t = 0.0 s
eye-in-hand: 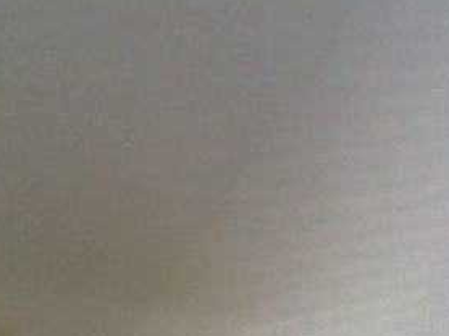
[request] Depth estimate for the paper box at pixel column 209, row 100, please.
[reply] 8.6 centimetres
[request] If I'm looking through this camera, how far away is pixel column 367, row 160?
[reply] 10.5 centimetres
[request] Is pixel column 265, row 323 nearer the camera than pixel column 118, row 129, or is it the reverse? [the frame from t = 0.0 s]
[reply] pixel column 118, row 129
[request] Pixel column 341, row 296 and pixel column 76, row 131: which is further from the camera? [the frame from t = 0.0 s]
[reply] pixel column 341, row 296
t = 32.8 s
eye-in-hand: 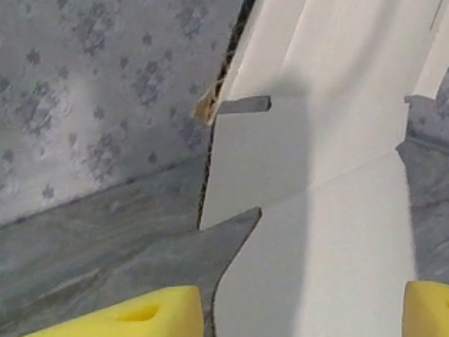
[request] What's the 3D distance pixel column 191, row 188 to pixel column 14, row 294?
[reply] 20.3 centimetres
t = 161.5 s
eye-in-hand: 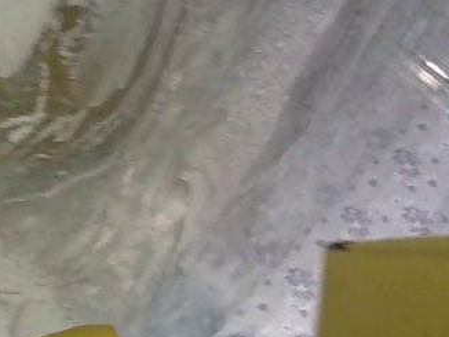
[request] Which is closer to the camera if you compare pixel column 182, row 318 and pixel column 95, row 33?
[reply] pixel column 95, row 33
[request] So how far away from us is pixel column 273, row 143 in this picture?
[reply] 25.1 centimetres
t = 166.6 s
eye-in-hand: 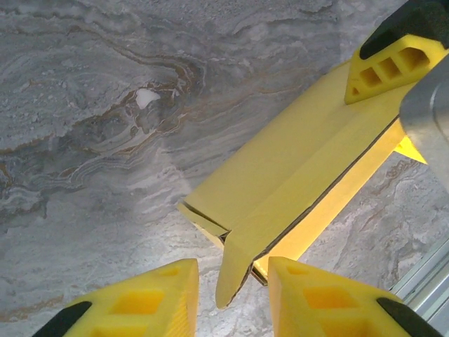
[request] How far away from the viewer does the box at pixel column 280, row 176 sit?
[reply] 13.1 centimetres
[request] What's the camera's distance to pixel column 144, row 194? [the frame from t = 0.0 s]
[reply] 8.6 centimetres
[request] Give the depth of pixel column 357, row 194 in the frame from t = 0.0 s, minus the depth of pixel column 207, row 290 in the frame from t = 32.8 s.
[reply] -33.7 centimetres
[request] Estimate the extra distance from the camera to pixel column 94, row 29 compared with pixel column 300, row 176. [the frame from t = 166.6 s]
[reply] 13.9 centimetres
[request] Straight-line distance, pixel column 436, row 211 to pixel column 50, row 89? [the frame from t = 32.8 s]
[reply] 38.2 centimetres
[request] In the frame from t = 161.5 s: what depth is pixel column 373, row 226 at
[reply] 74.4 centimetres
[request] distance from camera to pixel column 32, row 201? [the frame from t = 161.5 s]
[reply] 13.1 centimetres
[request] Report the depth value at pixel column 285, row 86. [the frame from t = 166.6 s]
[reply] 27.9 centimetres
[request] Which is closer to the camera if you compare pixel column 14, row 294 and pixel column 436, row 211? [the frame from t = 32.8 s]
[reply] pixel column 14, row 294
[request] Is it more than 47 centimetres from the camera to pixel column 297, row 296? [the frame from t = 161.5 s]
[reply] yes
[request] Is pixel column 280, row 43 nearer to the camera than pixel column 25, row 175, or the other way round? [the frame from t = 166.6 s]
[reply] pixel column 25, row 175
